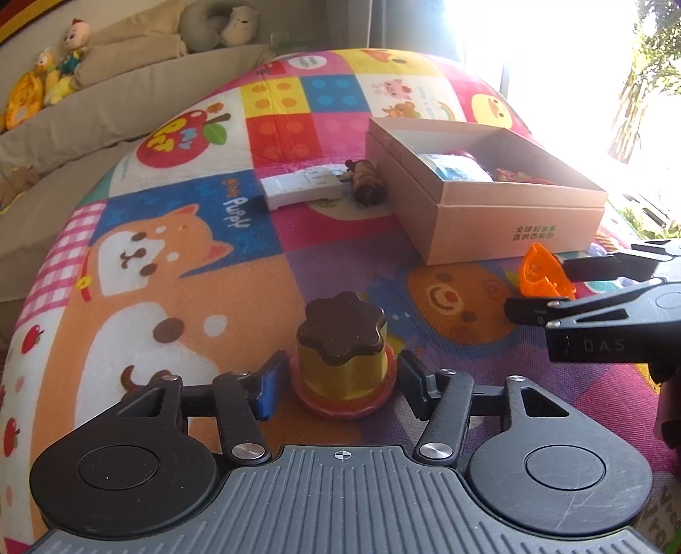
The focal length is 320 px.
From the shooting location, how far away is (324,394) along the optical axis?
13.1cm

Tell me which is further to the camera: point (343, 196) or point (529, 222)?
point (343, 196)

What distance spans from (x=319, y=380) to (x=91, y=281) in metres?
0.229

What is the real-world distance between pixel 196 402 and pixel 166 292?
0.475ft

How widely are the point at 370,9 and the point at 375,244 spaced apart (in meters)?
0.787

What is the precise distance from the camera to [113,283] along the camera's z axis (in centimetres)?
21.4

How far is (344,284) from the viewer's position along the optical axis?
0.216 metres

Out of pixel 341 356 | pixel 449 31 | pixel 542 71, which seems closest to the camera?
pixel 341 356

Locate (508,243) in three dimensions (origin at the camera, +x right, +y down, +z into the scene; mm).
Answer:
(133, -30, 227)

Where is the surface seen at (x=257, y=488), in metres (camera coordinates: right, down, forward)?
(-0.016, 0.039, 0.049)

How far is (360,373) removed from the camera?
0.125m

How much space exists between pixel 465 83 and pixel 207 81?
0.851 meters

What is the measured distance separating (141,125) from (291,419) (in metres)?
1.176

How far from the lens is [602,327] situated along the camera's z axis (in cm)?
10.5

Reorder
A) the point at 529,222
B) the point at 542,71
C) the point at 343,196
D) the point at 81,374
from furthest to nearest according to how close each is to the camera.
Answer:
the point at 542,71, the point at 343,196, the point at 529,222, the point at 81,374

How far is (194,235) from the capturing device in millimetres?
264

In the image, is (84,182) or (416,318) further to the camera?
(84,182)

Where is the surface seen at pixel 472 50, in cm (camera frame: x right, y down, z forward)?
(128.2, -224.7, 229.6)

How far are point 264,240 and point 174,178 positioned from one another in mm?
196

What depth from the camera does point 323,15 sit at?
907 mm

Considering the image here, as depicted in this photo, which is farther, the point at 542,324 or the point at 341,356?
the point at 542,324

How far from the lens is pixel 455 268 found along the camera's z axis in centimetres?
22.9

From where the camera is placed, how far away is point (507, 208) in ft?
0.669
